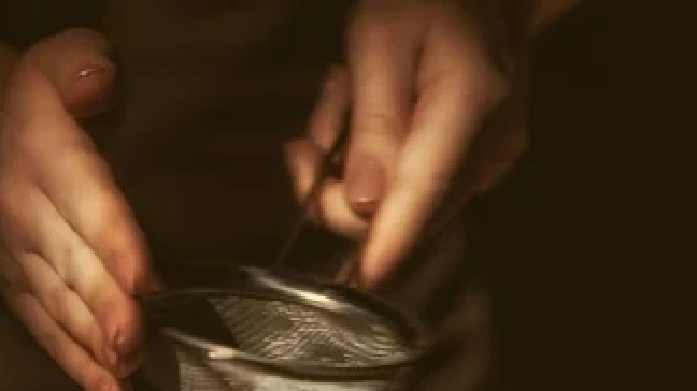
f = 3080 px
the fine mesh sieve @ <276, 349> z-depth	116.8 cm.
